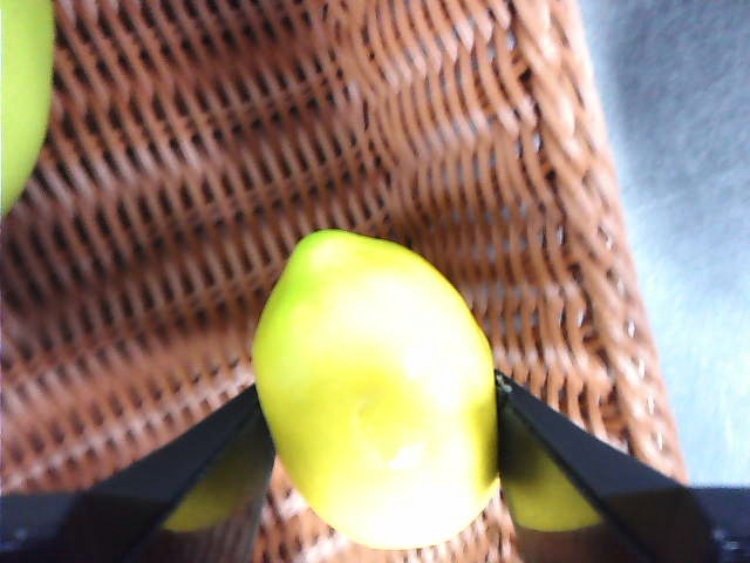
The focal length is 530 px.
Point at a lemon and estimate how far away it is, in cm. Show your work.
Location: (375, 392)
Edges: (259, 398), (494, 380)
Apparent size = √((494 − 259)² + (398 − 380)²) = 236 px
True size ≈ 4.9 cm
Depth = focal length × true size / apparent size = 530 × 4.9 / 236 = 11.0 cm
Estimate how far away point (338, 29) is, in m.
0.148
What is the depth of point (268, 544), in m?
0.162
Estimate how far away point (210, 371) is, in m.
0.152
